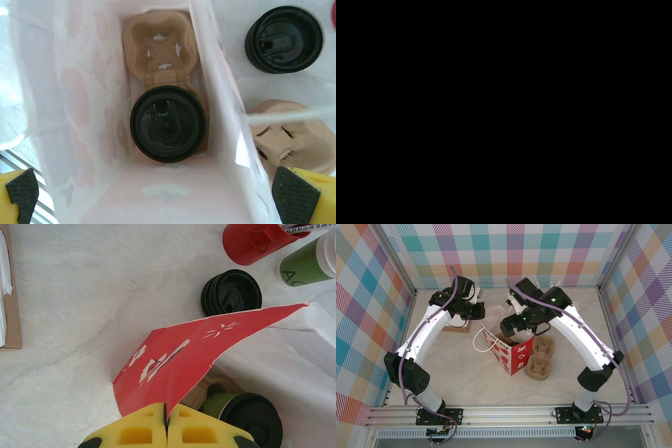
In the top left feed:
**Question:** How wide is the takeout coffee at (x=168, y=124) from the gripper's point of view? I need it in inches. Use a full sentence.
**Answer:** Measured across, the takeout coffee at (x=168, y=124) comes to 3.4 inches.

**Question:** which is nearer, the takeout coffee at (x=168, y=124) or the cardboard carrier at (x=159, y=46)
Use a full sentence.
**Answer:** Checking the takeout coffee at (x=168, y=124) against the cardboard carrier at (x=159, y=46), the one with less depth is the takeout coffee.

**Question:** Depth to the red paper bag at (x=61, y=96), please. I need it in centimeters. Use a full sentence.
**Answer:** The red paper bag at (x=61, y=96) appears at a camera distance of 19.0 centimeters.

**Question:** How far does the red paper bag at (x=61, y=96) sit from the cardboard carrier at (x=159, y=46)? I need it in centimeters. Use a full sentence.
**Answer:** A straight line from the cardboard carrier at (x=159, y=46) to the red paper bag at (x=61, y=96) would be 23.1 centimeters long.

